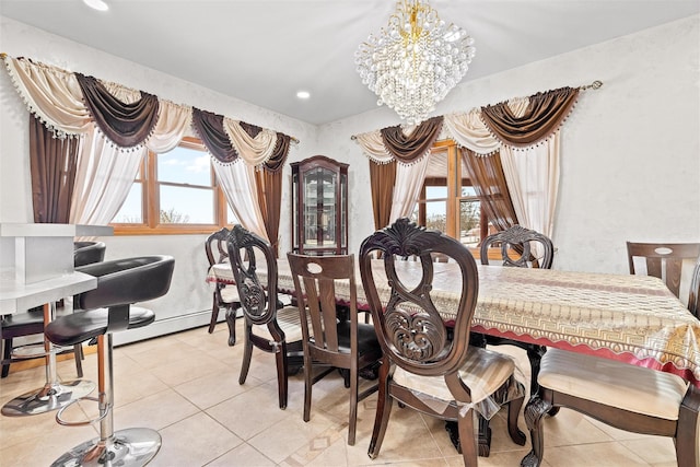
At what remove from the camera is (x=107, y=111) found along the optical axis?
2.74 meters

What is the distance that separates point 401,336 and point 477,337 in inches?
22.1

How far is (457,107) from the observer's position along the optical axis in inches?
140

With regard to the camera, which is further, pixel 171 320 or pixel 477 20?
pixel 171 320

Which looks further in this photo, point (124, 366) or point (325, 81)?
point (325, 81)

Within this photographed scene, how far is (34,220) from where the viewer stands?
2.44 meters

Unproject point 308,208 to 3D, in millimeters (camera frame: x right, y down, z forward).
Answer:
(-549, -337, 4355)

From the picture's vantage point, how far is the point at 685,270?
8.32 ft

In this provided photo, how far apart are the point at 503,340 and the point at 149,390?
7.46ft

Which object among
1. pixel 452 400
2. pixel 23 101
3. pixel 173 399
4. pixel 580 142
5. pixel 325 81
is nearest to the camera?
pixel 452 400

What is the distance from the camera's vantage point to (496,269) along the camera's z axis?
2.20 meters

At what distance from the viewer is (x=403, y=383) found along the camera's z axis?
4.61 ft

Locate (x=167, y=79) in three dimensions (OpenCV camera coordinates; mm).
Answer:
(-1829, -1549, 3266)

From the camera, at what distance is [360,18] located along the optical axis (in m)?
2.41

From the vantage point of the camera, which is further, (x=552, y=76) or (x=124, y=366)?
(x=552, y=76)

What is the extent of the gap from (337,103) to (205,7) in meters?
1.95

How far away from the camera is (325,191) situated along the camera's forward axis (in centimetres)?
432

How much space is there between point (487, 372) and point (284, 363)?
111cm

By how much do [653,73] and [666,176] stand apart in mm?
828

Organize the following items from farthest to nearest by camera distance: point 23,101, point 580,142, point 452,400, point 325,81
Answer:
point 325,81, point 580,142, point 23,101, point 452,400

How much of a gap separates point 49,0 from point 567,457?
13.4ft

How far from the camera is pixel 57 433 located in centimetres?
169

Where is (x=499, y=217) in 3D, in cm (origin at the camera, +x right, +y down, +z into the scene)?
(149, -16, 325)
